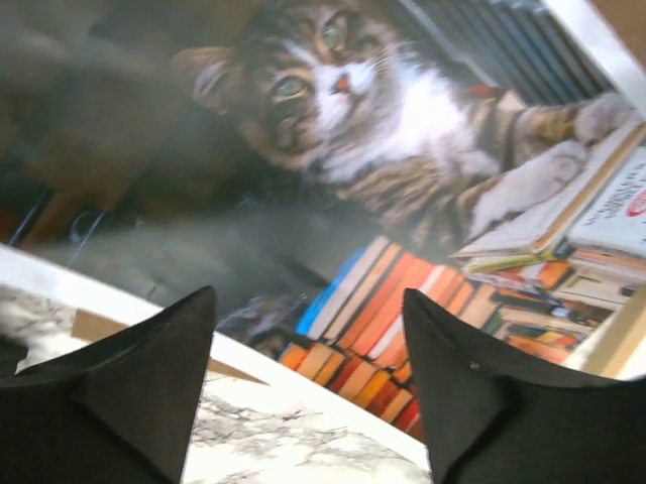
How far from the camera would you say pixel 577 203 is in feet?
0.846

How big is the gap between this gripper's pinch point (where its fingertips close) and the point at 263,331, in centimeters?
11.9

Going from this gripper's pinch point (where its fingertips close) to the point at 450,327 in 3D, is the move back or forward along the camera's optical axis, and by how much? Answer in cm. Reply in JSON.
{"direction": "back", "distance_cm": 4.6}

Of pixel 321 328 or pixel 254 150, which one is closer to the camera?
pixel 254 150

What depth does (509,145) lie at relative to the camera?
0.240m

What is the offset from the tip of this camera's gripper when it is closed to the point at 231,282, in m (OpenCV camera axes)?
(-0.052, 0.003, 0.096)

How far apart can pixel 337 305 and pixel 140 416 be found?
17.7 cm

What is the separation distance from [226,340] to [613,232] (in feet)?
0.884

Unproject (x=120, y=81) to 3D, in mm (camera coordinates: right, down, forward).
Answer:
(-105, -85, 200)

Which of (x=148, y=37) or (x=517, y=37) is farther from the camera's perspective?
(x=517, y=37)

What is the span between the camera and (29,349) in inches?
9.50

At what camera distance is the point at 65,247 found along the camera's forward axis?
0.709ft

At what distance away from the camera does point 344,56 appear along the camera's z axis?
0.212 metres

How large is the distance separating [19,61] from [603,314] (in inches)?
15.19

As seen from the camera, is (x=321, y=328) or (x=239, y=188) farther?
(x=321, y=328)

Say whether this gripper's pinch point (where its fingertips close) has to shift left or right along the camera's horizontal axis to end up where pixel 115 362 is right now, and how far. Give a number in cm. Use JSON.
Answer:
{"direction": "left", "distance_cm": 3.6}

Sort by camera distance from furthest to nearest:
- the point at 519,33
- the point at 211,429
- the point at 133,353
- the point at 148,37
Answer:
1. the point at 211,429
2. the point at 519,33
3. the point at 148,37
4. the point at 133,353

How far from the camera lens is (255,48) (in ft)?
0.670

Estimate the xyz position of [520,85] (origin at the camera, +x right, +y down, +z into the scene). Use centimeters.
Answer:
(11.4, -9.5, 23.0)

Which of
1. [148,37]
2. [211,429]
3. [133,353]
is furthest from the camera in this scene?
[211,429]

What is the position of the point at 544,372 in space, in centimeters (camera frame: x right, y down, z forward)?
(4.0, 2.3, 7.2)

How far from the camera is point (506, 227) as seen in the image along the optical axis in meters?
0.257

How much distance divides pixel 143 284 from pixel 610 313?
31.9cm

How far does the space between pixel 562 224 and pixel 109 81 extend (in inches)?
11.16

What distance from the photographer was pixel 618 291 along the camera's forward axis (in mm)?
280

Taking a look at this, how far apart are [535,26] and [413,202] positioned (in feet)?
0.389

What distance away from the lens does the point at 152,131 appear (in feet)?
0.689
